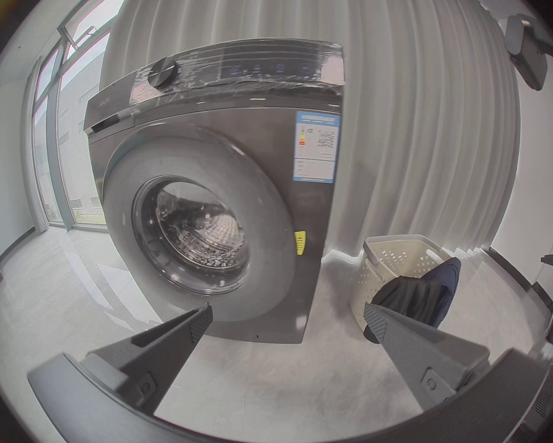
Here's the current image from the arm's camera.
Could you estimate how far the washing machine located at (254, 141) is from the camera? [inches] 9.5 in
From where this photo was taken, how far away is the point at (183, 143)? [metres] 0.250 m
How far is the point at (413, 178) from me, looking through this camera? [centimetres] 79.8 cm
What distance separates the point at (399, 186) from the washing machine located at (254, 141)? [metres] 0.899 m
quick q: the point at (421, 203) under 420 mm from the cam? no
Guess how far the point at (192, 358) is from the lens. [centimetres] 45.6 cm
